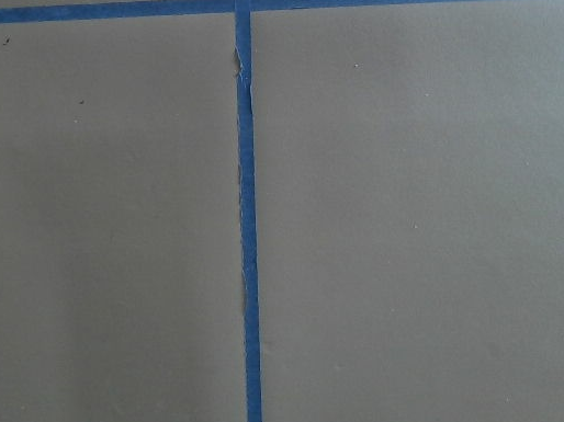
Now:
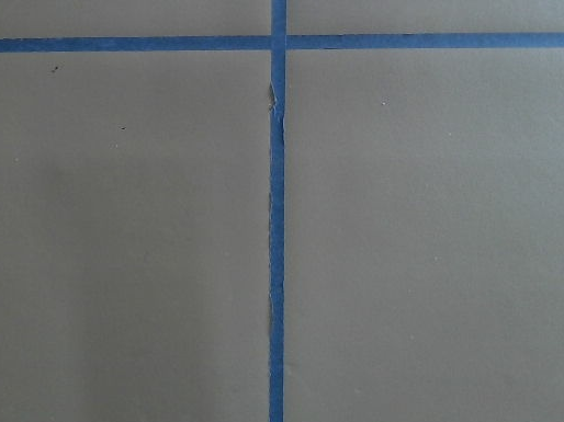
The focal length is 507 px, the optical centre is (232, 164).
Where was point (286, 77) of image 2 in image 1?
[252, 41]
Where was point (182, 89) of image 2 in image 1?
[142, 58]
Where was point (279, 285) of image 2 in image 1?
[252, 261]
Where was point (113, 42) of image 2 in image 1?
[66, 10]
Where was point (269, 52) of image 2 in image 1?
[233, 14]
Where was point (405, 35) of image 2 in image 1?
out of view
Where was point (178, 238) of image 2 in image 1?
[144, 216]
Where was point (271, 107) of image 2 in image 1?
[237, 74]
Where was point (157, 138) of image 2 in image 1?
[117, 111]
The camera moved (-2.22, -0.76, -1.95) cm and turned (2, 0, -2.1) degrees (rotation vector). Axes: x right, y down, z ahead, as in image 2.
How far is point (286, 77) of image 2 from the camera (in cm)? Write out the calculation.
In image 1: (252, 41)
Lens distortion: small
With the camera's turn undone = (252, 41) rotated by (-2, 0, 2.1) degrees = (256, 60)
Shift in x = 256 - 286 = -30 px
Pixels from centre = 256 - 232 = 24 px
Depth = (focal length · move right - pixels from centre · move ahead) / shift = (507 · (-2.22) - 24 · (-1.95)) / (-30) = (-1125.54 - (-46.8)) / (-30) = -1078.74 / (-30) = 36.0 cm
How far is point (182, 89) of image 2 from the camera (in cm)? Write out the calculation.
In image 1: (142, 58)
Lens distortion: small
With the camera's turn undone = (142, 58) rotated by (-2, 0, 2.1) degrees = (146, 73)
Shift in x = 146 - 182 = -36 px
Pixels from centre = 146 - 232 = -86 px
Depth = (focal length · move right - pixels from centre · move ahead) / shift = (507 · (-2.22) - (-86) · (-1.95)) / (-36) = (-1125.54 - 167.7) / (-36) = -1293.24 / (-36) = 35.9 cm
